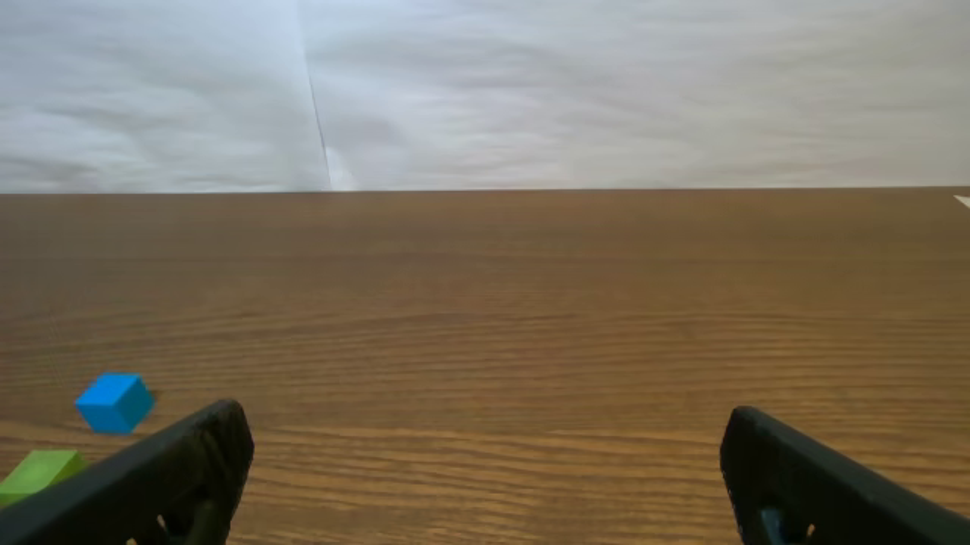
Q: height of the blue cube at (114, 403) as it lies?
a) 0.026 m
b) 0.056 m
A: a
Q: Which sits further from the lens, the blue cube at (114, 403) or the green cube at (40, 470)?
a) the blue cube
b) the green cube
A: a
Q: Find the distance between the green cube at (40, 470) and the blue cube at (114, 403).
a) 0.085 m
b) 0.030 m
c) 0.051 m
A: c
